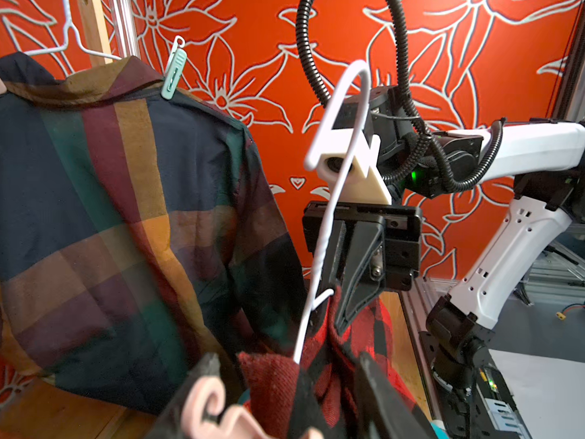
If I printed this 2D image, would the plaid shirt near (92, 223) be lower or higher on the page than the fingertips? Higher.
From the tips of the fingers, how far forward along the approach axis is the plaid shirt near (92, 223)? About 218 mm.
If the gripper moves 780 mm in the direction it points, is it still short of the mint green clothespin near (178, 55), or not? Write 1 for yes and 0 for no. 0
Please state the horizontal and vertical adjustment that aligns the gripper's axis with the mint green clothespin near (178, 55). 135 mm to the left, 98 mm up.
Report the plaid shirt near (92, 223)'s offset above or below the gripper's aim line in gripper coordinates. 69 mm down.
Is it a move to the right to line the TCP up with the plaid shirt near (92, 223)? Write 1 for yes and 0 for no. 0
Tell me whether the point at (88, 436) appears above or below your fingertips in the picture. Below.
